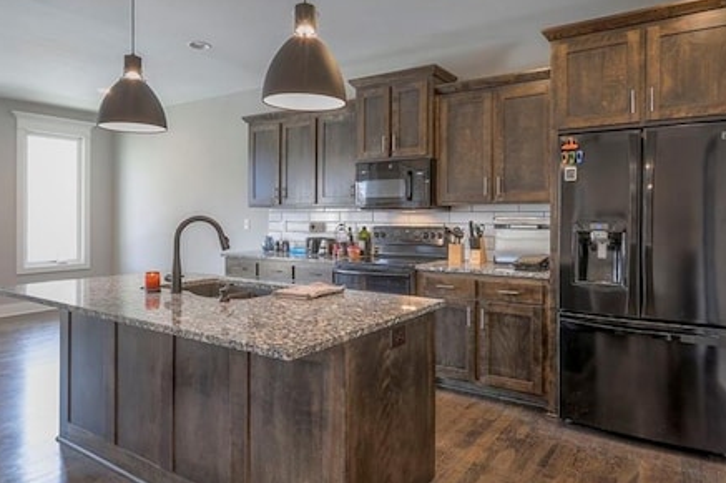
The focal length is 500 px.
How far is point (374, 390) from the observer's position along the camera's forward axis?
6.25 feet

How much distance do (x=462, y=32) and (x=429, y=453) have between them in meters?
3.12

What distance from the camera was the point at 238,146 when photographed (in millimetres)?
5938

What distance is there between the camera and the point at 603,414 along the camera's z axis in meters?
2.96

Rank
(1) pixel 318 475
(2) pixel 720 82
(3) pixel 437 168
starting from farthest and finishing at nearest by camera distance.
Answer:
(3) pixel 437 168
(2) pixel 720 82
(1) pixel 318 475

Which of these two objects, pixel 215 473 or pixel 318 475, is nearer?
pixel 318 475

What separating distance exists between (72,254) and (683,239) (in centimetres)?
736

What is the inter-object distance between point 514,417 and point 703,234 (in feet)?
5.21

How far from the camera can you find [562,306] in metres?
3.08

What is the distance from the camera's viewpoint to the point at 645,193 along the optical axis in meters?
2.77

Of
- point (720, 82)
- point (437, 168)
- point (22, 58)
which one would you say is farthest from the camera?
point (22, 58)

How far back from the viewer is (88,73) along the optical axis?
530cm

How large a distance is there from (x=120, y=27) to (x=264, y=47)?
1097 mm

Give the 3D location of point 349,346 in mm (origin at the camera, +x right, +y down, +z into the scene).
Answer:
(-43, 364, 1773)

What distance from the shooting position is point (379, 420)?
1933mm

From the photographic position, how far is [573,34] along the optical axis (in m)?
2.99

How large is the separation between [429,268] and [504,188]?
818 mm

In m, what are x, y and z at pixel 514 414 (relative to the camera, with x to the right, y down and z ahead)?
(1.00, 1.14, 3.31)

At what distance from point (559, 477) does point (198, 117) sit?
5.60m

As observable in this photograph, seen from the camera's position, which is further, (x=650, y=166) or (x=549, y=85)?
(x=549, y=85)

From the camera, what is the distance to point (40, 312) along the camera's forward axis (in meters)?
6.73

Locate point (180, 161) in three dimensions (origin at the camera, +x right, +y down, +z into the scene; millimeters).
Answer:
(-2331, -1030, 6575)

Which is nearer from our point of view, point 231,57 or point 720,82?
point 720,82
